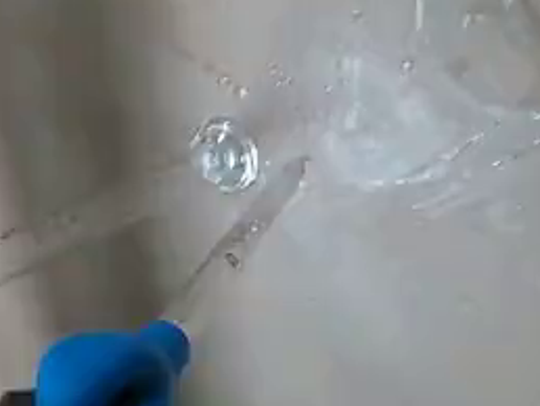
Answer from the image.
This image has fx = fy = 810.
distance between the surface at <528, 268> and the surface at <417, 208>: 7.4 cm
the surface at <252, 361> distance from lens: 67.9 cm
the surface at <417, 208> camera distance: 55.1 cm
direct distance the surface at <381, 36>–the surface at <252, 361>: 29.3 cm
